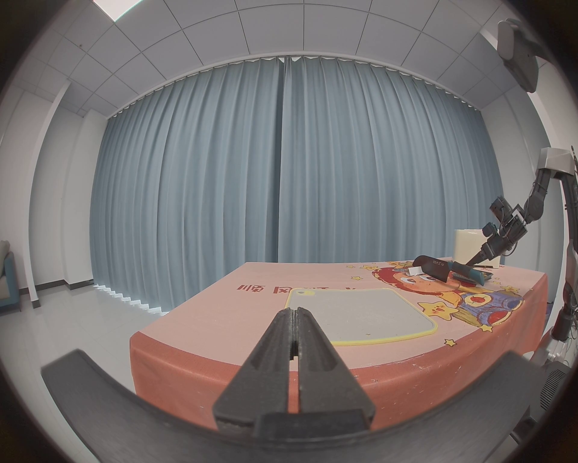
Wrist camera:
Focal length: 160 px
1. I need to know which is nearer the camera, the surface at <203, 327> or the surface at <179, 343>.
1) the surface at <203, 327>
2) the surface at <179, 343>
2
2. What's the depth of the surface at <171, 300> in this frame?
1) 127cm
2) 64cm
1
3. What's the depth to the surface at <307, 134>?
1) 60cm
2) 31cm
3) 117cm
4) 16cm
3
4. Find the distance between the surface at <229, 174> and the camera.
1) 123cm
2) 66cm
1
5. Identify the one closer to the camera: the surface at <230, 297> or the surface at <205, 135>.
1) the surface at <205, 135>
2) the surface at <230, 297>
2
